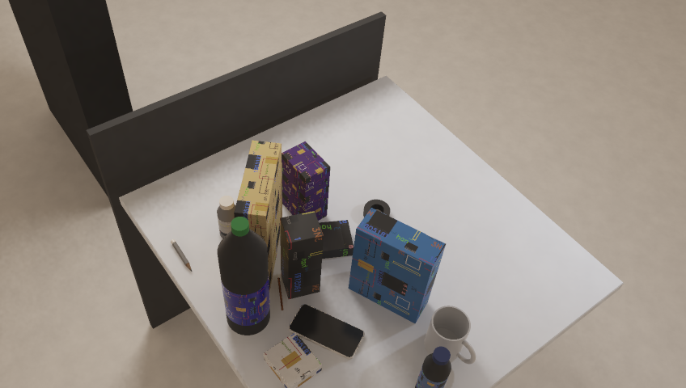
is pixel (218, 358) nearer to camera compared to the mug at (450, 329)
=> No.
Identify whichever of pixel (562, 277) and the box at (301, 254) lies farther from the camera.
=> pixel (562, 277)
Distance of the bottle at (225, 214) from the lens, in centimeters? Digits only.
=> 139
